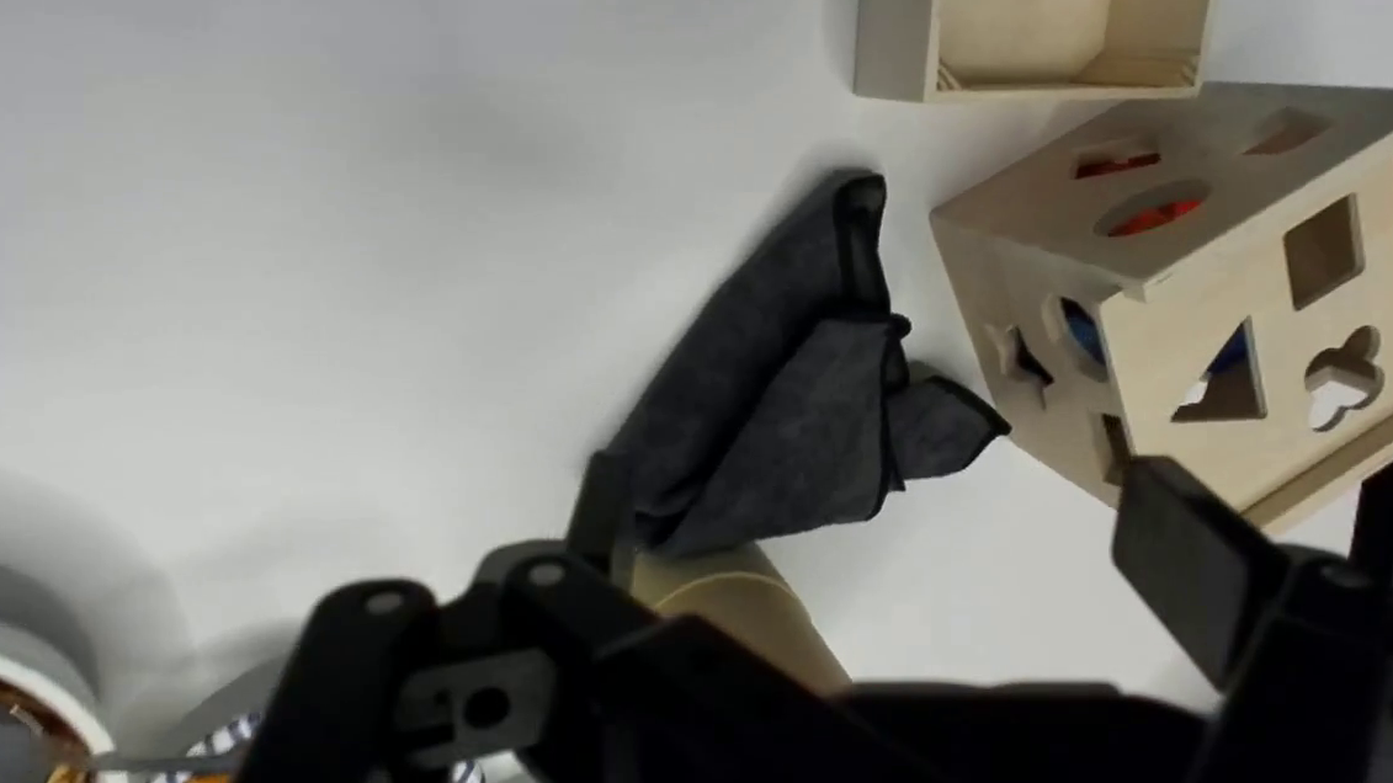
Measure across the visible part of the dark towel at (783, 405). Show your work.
Physical size ≈ 12.4 cm
Edges: (722, 284), (843, 522)
Apparent size = √((843 − 722)² + (522 − 284)²) = 267 px
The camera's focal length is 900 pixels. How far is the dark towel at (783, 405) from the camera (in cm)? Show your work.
Depth = focal length × physical size / apparent size = 900 × 12.4 / 267 = 41.8 cm
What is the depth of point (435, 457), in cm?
39.7
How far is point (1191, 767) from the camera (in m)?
0.08
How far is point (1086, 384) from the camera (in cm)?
35.0
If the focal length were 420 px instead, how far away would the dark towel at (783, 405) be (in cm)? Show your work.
Depth = focal length × physical size / apparent size = 420 × 12.4 / 267 = 19.5 cm
